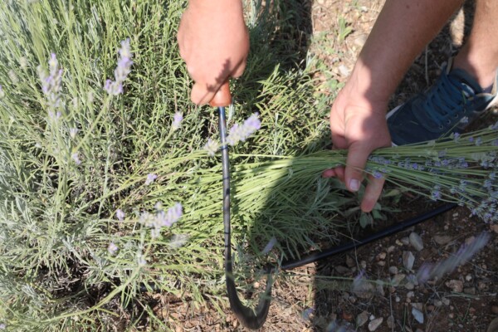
Of the lavender flower at (120,70) and point (237,184), the shallower in depth is the lavender flower at (120,70).
Going straight from point (275,202) to the lavender flower at (120,70) covers 37.2 cm.
Of point (207,65) and point (275,202), the more distant from the viewpoint is point (275,202).
The depth of point (230,18) is 83.5 cm.
